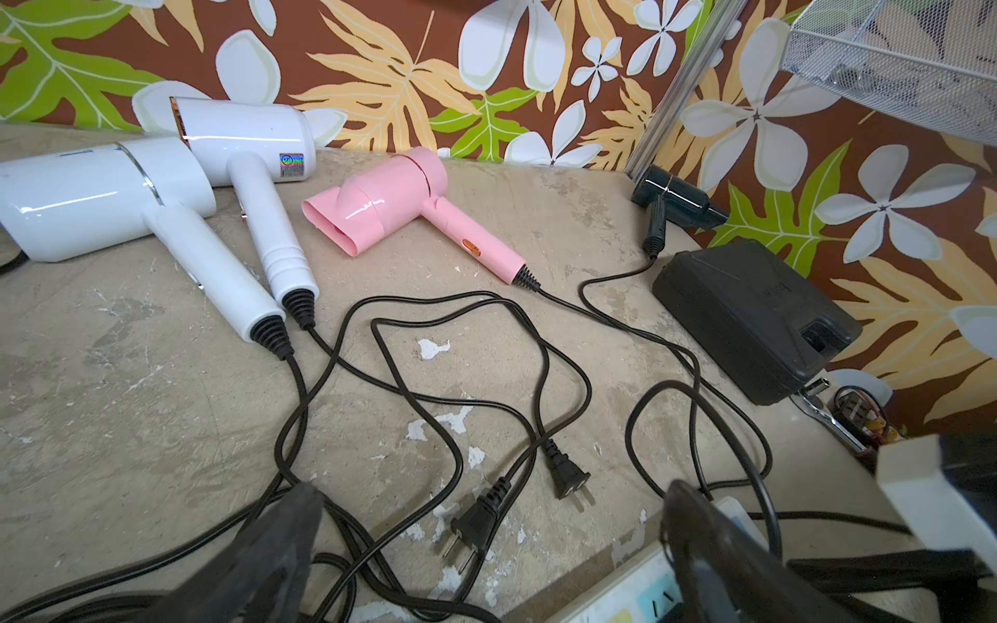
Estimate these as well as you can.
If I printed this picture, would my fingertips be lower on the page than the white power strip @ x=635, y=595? No.
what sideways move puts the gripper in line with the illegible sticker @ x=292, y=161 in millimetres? Left: 216 millimetres.
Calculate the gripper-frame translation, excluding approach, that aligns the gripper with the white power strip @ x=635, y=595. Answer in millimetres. Right: 86 millimetres, down: 158 millimetres.
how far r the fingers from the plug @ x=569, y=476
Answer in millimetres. 194 millimetres.
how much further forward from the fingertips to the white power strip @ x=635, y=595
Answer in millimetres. 54 millimetres.
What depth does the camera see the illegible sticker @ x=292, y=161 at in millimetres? 372 millimetres.
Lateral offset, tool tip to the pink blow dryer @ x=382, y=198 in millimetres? Left: 113 millimetres.
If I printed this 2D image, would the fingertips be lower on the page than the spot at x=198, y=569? No.
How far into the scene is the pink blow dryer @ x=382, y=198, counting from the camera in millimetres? 350 millimetres.
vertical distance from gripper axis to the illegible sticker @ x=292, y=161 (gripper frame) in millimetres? Up: 49 millimetres.
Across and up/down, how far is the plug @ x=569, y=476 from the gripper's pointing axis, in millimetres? Right: 57 millimetres, down: 142 millimetres.
